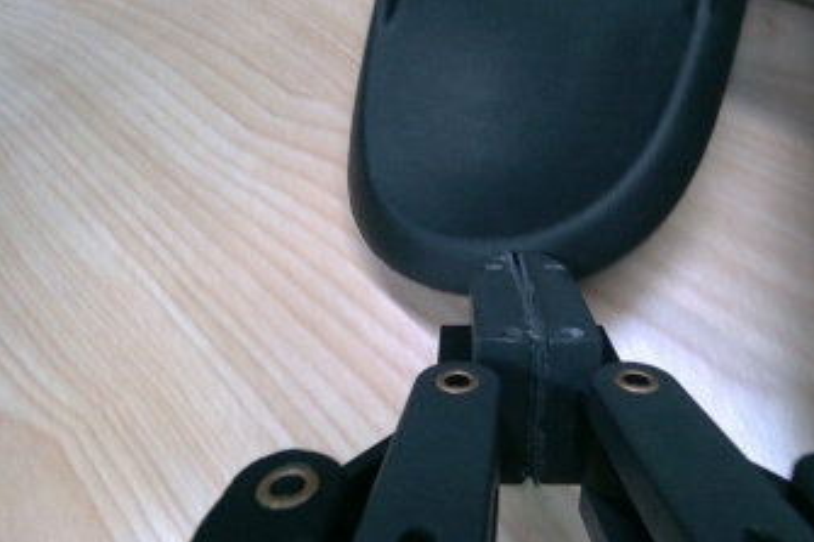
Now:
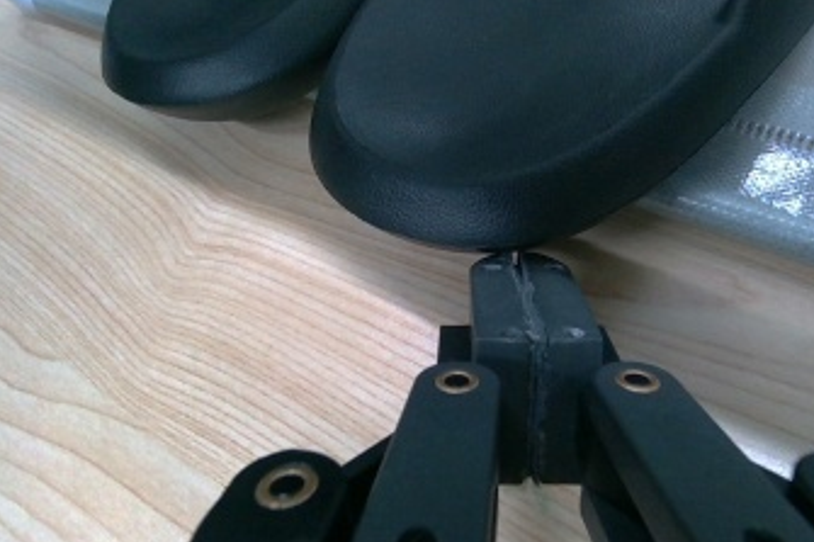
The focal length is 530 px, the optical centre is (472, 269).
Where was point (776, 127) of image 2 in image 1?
out of view
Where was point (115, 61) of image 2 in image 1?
out of view
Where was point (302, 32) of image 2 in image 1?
out of view
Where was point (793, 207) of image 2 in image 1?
out of view
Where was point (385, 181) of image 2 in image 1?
moved
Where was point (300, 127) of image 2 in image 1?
out of view
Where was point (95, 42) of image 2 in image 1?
out of view
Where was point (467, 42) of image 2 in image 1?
out of view
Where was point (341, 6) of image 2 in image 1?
out of view
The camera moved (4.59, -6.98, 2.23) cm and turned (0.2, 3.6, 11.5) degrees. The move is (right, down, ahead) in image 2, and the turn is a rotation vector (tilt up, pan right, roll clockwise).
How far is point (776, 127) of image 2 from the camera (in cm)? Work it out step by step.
Same point in image 1: out of view, so can't triangulate
Depth by eye ≈ 12.2 cm
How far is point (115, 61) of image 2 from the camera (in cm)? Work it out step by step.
Same point in image 1: out of view, so can't triangulate
Depth by eye ≈ 14.4 cm
